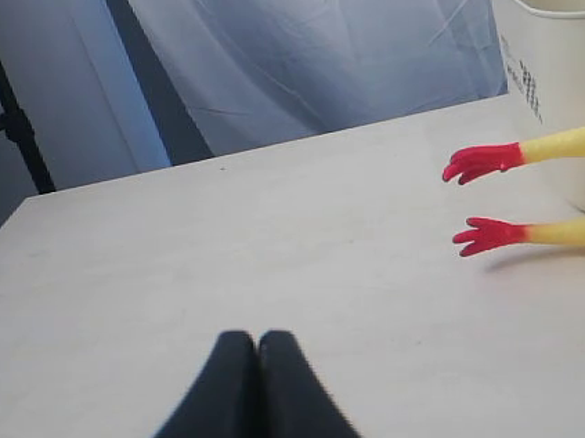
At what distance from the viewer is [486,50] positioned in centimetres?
79.0

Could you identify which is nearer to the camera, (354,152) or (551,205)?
(551,205)

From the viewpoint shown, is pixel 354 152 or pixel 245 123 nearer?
pixel 354 152

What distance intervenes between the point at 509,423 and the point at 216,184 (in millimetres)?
391

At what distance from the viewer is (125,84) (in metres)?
1.03

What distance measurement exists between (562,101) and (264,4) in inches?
19.19

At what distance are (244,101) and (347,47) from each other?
188 millimetres

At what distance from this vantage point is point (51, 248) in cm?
63.9

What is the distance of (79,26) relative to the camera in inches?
39.79

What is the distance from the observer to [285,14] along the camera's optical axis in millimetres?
828

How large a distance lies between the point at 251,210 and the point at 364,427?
27.3 centimetres

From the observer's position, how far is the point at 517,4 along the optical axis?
0.44 m

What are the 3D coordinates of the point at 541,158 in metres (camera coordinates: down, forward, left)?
(-0.035, 0.404, -0.143)

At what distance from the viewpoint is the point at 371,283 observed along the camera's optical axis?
46.7 cm

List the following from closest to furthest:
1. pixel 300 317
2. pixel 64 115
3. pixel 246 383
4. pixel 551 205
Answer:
pixel 246 383 < pixel 300 317 < pixel 551 205 < pixel 64 115

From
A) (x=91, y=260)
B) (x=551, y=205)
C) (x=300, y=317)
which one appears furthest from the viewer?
(x=91, y=260)

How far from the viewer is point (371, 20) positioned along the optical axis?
0.80 meters

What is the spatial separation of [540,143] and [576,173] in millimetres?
67

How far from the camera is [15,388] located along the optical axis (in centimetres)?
46.6

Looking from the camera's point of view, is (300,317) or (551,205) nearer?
(300,317)

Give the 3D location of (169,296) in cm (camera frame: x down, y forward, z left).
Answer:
(5.9, 51.6, 9.4)

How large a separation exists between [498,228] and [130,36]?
694 mm

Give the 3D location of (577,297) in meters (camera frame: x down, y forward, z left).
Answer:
(0.045, 0.408, -0.163)
